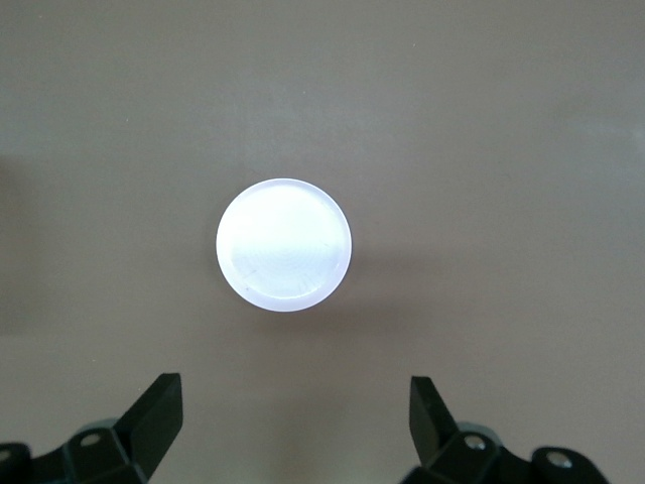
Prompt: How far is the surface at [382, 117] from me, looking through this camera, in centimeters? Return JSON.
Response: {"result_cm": 53}

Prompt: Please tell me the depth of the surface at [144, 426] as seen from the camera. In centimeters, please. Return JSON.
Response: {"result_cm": 12}

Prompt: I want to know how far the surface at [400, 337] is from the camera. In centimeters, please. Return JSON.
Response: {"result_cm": 58}

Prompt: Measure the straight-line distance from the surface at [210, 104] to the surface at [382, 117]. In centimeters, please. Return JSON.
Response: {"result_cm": 23}

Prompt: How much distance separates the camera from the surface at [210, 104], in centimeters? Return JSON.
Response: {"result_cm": 52}

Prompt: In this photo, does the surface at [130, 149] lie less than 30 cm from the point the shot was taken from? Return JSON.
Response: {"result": false}

